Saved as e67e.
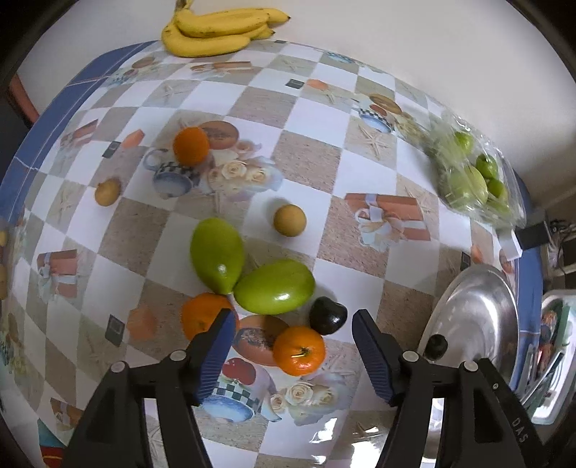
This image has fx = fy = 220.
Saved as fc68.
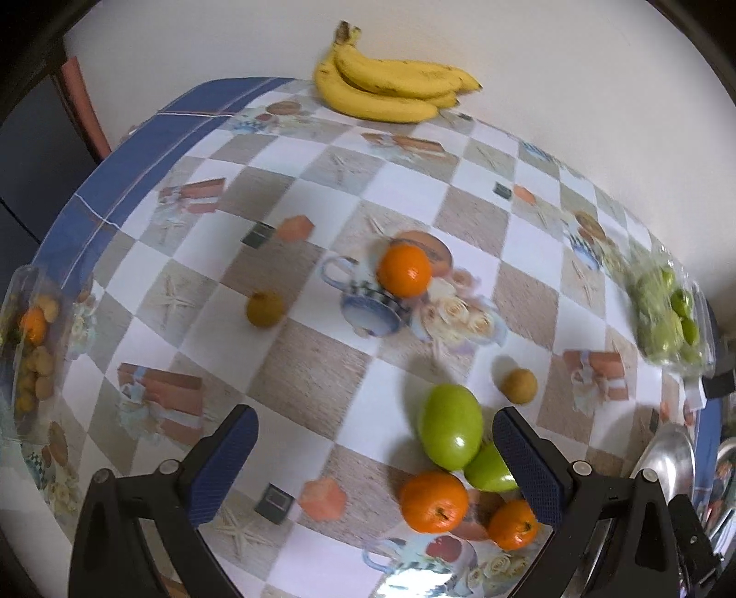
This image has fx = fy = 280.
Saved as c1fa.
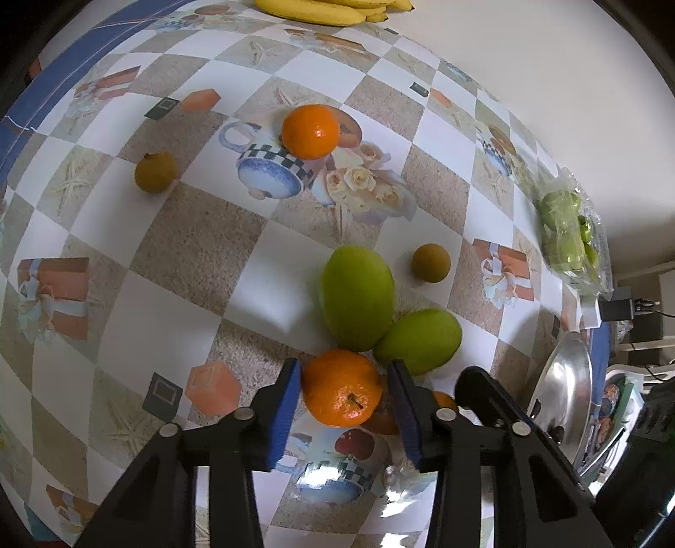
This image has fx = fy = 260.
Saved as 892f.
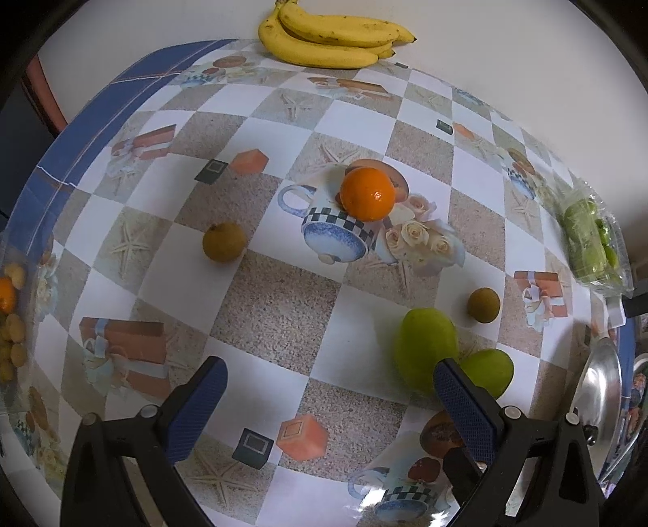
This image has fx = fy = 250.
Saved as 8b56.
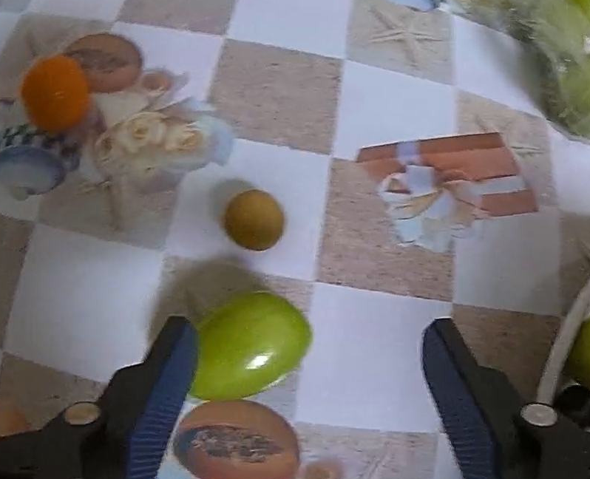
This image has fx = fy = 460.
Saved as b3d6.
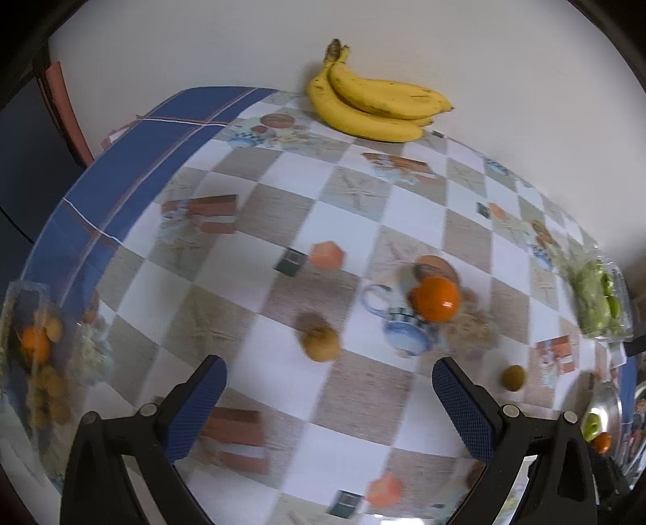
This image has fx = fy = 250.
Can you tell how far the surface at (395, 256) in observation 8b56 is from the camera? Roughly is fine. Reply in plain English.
8 inches from the camera.
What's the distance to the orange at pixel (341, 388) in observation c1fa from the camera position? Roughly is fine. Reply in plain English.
It's roughly 4 inches from the lens.
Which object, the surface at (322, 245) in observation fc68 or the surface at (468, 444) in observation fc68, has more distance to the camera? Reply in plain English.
The more distant is the surface at (322, 245) in observation fc68.
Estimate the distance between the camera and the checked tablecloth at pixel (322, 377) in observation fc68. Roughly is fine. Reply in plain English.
Estimated at 7 inches.
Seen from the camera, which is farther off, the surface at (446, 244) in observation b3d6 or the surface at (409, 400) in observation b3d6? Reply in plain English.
The surface at (446, 244) in observation b3d6 is more distant.
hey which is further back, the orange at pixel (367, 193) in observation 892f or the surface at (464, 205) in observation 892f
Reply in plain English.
The surface at (464, 205) in observation 892f, it's more distant.
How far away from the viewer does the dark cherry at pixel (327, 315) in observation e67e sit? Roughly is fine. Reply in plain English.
The dark cherry at pixel (327, 315) in observation e67e sits about 6 inches away.
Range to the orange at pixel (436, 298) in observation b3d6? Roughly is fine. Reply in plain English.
7 inches, roughly.
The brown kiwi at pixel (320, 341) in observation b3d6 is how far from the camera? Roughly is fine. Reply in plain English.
The depth is 6 inches.
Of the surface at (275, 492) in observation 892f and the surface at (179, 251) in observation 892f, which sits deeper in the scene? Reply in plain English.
It's the surface at (179, 251) in observation 892f.
